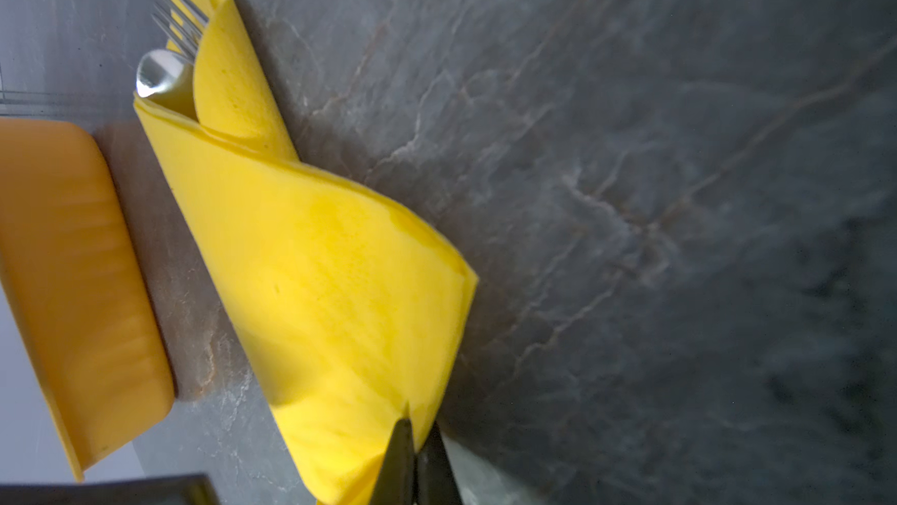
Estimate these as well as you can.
Query: Current distance from fingertips to the spoon at (164, 75)? Answer in a sentence.
Result: The distance separating the spoon at (164, 75) from the fingertips is 5.7 in.
Query: In the left-right direction, how far is the fork at (184, 30) from the fingers? Answer in a sentence.
Result: With respect to the gripper tips, the lateral displacement of the fork at (184, 30) is 3.5 in to the left.
Query: Camera distance of the napkin at (345, 286)? Answer in a sentence.
Result: Measured from the camera, the napkin at (345, 286) is 3.7 in away.
Query: How far is the fork at (184, 30) in front of your fingers, counting only the direction they point? Answer in a sentence.
Result: The forward offset of the fork at (184, 30) from the gripper's fingertips along the tool axis is 3.7 in.
Query: The napkin at (345, 286), relative to the gripper: left side or right side? Answer in a sentence.
Result: Aligning the TCP with the napkin at (345, 286) requires a shift to the left.
